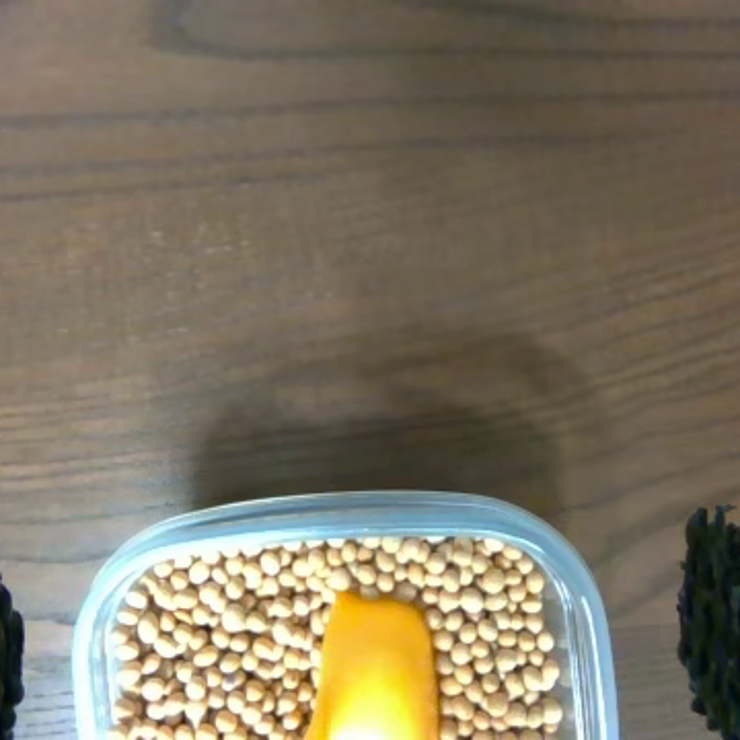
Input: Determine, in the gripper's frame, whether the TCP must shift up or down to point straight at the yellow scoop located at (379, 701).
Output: Down.
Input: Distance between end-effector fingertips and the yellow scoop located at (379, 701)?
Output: 10.9 centimetres.
